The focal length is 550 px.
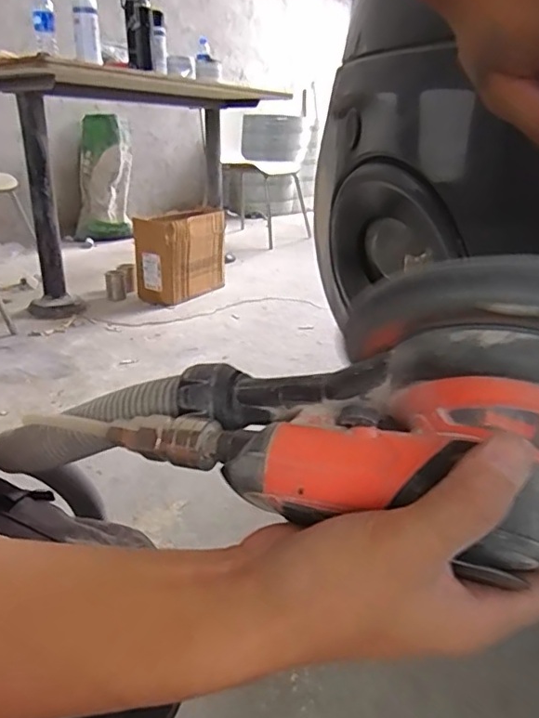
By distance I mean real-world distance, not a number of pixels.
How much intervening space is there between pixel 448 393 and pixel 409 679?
0.526 m

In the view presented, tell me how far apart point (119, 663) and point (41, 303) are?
1662mm

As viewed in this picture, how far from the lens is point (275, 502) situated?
254 millimetres

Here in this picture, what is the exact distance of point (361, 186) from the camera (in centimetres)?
42.6

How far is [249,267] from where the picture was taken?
2.275 meters

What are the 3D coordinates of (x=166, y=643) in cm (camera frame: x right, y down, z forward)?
(-3.9, 10.7, 20.9)

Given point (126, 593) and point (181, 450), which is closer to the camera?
point (126, 593)

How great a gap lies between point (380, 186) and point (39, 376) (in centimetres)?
112.3

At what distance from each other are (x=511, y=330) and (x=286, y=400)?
0.363 feet

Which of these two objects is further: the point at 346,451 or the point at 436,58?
the point at 436,58

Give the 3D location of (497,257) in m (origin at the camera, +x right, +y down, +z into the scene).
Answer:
(0.088, -0.039, 0.207)

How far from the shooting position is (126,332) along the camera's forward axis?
5.163 feet

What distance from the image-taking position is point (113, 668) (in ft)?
0.686

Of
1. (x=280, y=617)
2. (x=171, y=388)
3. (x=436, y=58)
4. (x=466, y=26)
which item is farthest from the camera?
(x=436, y=58)

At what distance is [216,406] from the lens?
0.959 ft

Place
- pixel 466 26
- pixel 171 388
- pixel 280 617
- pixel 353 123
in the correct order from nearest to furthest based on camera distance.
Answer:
pixel 280 617 < pixel 466 26 < pixel 171 388 < pixel 353 123

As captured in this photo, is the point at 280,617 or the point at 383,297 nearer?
the point at 280,617

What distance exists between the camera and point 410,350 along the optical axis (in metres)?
0.240

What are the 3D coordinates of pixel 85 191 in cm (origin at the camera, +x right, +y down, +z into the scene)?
(-87.6, -80.4, 259.0)

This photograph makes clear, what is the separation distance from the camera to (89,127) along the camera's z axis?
2.524m

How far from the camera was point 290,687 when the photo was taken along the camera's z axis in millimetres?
617

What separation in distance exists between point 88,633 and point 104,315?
1.570 metres

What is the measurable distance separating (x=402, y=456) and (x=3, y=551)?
0.588 ft
